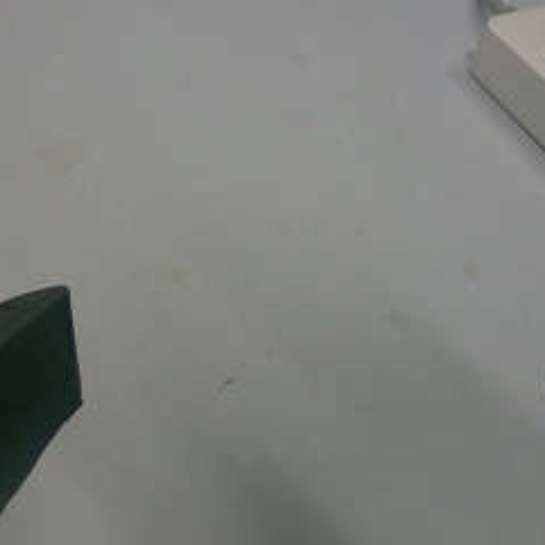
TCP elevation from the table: 7.0 cm.
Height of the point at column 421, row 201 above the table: 0.0 cm.
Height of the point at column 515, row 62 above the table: 2.6 cm.
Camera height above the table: 16.7 cm.
